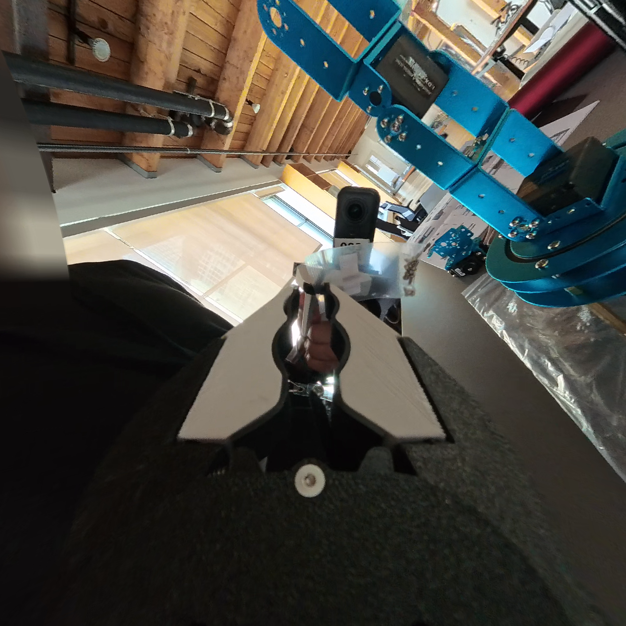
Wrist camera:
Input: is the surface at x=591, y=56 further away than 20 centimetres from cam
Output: yes
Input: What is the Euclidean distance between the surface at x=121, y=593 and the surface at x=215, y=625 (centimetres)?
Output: Best guess: 1.5 centimetres.
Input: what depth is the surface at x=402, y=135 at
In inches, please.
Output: Depth: 5.9 inches.
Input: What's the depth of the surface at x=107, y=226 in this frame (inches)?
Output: Looks like 78.0 inches.
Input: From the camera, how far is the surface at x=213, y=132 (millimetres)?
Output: Maybe 3340 millimetres.
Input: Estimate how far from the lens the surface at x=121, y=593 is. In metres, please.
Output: Approximately 0.039 metres.
